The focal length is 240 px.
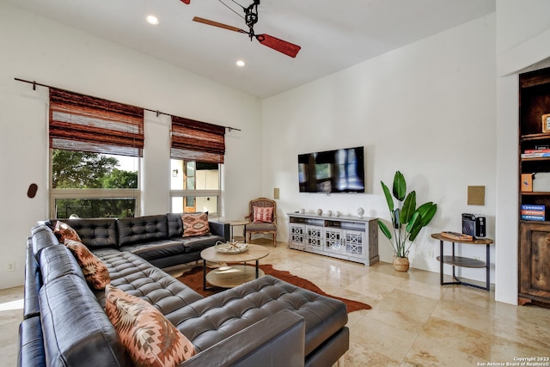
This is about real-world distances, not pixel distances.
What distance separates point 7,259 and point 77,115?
6.71 feet

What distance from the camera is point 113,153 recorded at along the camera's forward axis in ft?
12.6

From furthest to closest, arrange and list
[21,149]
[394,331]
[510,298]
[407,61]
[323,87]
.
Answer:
1. [323,87]
2. [407,61]
3. [21,149]
4. [510,298]
5. [394,331]

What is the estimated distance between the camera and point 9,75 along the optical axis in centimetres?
305

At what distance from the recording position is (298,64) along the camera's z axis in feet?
14.6

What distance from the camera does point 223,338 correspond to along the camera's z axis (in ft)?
4.17

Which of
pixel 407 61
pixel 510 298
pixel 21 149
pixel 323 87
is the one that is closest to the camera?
pixel 510 298

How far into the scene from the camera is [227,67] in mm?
4590

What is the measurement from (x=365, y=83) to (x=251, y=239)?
3.99 metres

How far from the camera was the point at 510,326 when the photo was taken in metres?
2.19

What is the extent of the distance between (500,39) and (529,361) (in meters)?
3.05

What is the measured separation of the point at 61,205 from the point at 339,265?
428 centimetres

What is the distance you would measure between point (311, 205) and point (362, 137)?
5.66 ft

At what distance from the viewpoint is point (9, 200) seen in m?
3.03

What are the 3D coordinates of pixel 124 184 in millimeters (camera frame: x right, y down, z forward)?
(-2509, 14, 4008)

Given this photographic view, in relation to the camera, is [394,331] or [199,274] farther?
[199,274]

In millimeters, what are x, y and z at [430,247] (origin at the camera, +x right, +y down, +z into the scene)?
(2350, 963, 3648)

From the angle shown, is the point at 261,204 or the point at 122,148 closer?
the point at 122,148

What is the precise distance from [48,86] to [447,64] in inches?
221

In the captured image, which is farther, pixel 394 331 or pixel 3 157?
pixel 3 157

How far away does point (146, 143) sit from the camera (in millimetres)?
4199

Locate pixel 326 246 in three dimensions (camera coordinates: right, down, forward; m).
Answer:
(0.95, 1.15, 4.40)

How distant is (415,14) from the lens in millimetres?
3164
